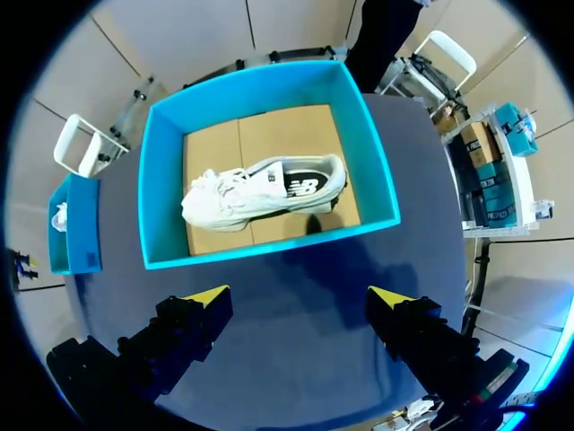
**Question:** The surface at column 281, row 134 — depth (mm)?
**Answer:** 369 mm

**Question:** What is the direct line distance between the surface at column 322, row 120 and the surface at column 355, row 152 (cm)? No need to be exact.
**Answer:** 13 cm

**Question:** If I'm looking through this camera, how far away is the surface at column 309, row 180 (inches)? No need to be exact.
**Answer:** 13 in

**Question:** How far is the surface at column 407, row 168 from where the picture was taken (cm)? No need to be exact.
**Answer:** 38 cm

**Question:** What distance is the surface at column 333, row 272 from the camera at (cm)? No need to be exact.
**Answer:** 35 cm

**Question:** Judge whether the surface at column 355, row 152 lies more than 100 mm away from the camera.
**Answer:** yes

